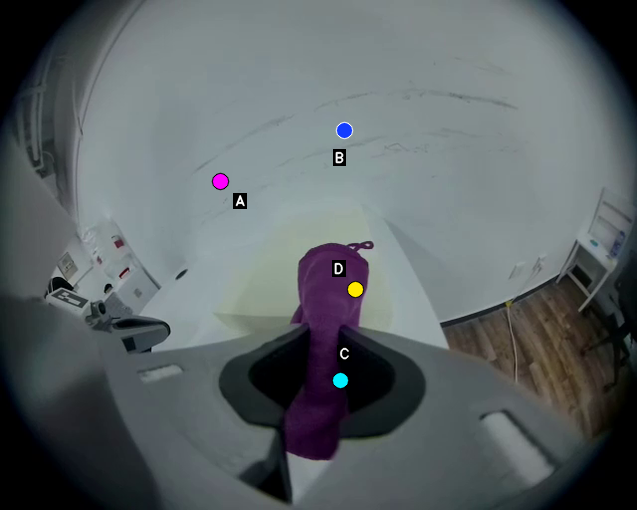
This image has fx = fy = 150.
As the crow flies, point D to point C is 6.9 centimeters.
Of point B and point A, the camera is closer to point B.
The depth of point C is 8.8 centimeters.
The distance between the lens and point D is 11.7 centimeters.
